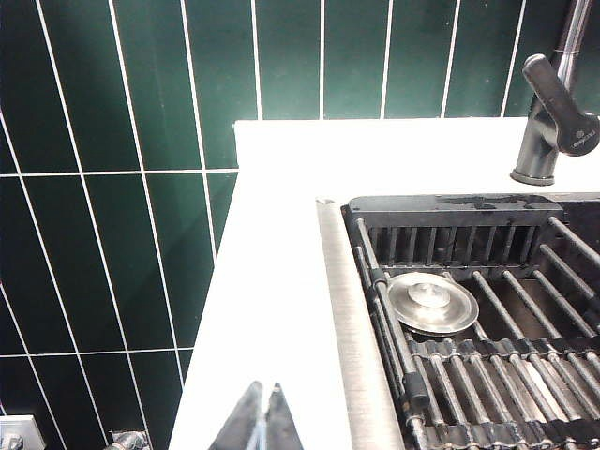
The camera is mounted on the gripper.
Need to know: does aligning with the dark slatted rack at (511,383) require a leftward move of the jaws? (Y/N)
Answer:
N.
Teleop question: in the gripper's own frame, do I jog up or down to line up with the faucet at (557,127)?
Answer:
down
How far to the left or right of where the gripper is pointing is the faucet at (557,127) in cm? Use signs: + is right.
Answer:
24.5
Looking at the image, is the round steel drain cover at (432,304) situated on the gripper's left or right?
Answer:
right
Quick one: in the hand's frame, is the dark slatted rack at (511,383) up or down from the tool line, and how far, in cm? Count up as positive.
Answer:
-17.8
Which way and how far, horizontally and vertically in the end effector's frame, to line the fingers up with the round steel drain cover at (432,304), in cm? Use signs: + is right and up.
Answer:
11.7, -16.3
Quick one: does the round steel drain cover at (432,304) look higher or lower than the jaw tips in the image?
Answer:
Higher.
